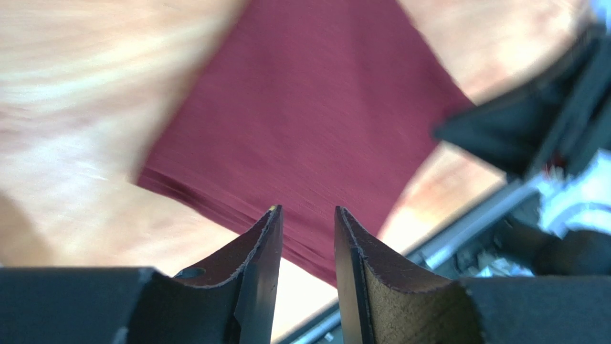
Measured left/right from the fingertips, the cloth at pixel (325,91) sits 0.5 in right.
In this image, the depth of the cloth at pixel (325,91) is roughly 10.9 in.
